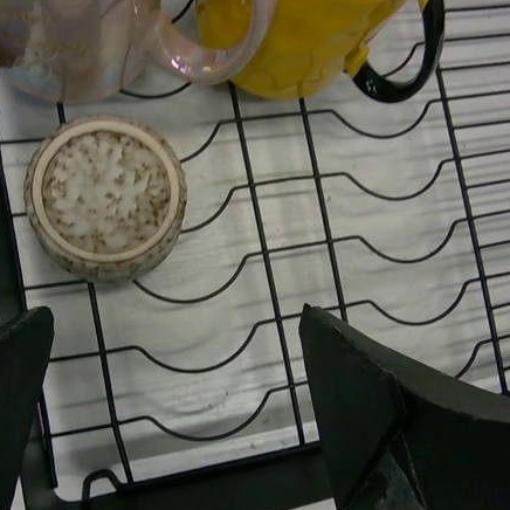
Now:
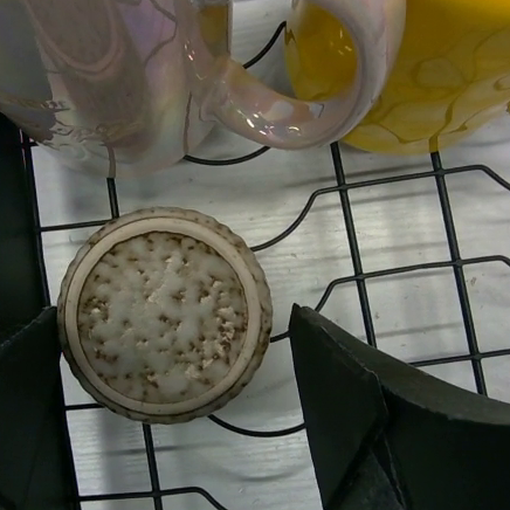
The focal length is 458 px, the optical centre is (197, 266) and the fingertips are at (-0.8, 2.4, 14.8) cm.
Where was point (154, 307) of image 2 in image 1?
[101, 188]
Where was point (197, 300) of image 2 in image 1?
[133, 182]
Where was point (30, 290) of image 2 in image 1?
out of view
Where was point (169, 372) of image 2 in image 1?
[113, 233]
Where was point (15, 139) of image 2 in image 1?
out of view
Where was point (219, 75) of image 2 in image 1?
[153, 23]
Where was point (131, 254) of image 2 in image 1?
[83, 147]
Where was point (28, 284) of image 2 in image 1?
out of view
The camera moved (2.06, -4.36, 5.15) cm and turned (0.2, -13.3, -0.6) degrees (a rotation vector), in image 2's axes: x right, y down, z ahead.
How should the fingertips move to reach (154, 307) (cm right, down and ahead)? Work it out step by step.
In image 1: (101, 188)
Lens distortion: small
Without the rotation = (101, 188) rotated by (-0.2, 13.3, 0.6) degrees = (210, 191)
Shift in y = 191 − 307 = -116 px
Pixels from centre = 191 − 266 = -75 px
Depth = (focal length × move down − pixels from centre × move ahead) / shift = (458 × (-4.36) − (-75) × 5.15) / (-116) = (-1996.88 − (-386.25)) / (-116) = -1610.63 / (-116) = 13.9 cm
Right of the camera = (x − centre x) × depth / focal length = (154 − 197) × 13.9 / 458 = -1.3 cm
Down from the camera = (y − centre y) × depth / focal length = (307 − 266) × 13.9 / 458 = 1.2 cm
From the fingertips = (right, down, depth) − fingertips = (-1.3, 1.2, 13.9) − (-0.8, 2.4, 14.8) = (-0.5, -1.2, -0.9) cm
Between the fingers? maybe
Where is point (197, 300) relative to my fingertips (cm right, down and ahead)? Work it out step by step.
In image 1: (133, 182)
Lens distortion: small
Without the rotation = (133, 182) rotated by (-0.2, 13.3, 0.6) degrees = (241, 184)
Shift in y = 184 − 300 = -116 px
Pixels from centre = 184 − 266 = -82 px
Depth = (focal length × move down − pixels from centre × move ahead) / shift = (458 × (-4.36) − (-82) × 5.15) / (-116) = (-1996.88 − (-422.3)) / (-116) = -1574.58 / (-116) = 13.6 cm
Right of the camera = (x − centre x) × depth / focal length = (197 − 197) × 13.6 / 458 = 0.0 cm
Down from the camera = (y − centre y) × depth / focal length = (300 − 266) × 13.6 / 458 = 1.0 cm
From the fingertips = (right, down, depth) − fingertips = (0.0, 1.0, 13.6) − (-0.8, 2.4, 14.8) = (0.8, -1.4, -1.2) cm
Between the fingers? no
